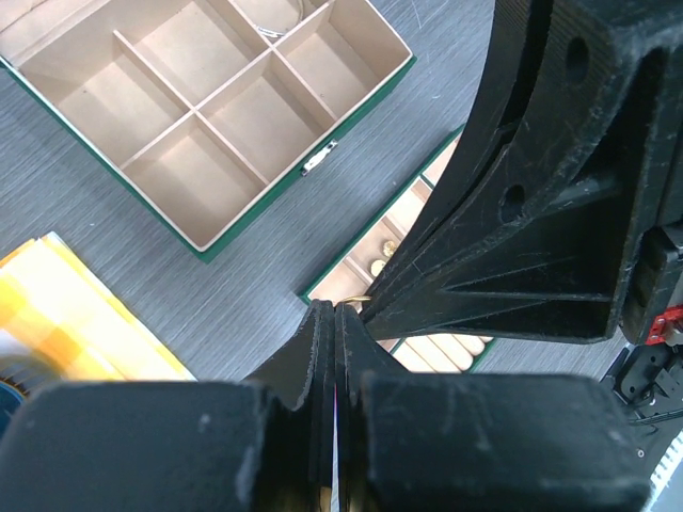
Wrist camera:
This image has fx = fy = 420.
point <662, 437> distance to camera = 42.9 centimetres.
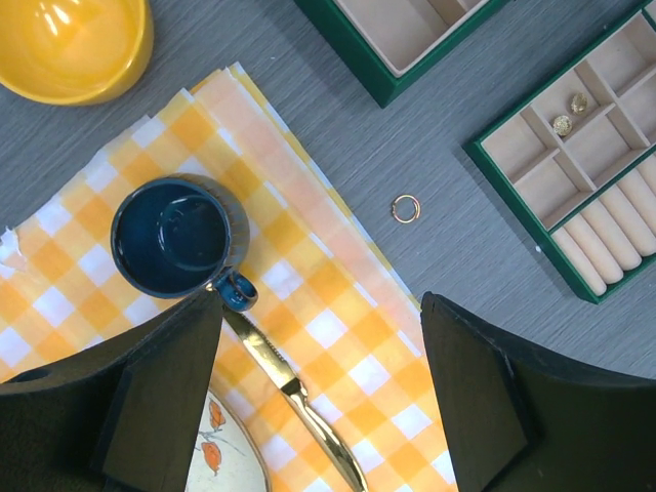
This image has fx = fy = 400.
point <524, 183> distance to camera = 30.5 centimetres.
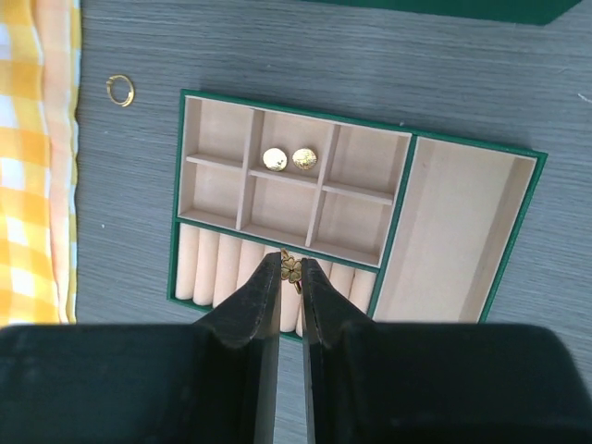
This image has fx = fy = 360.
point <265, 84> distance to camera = 23.7 centimetres.
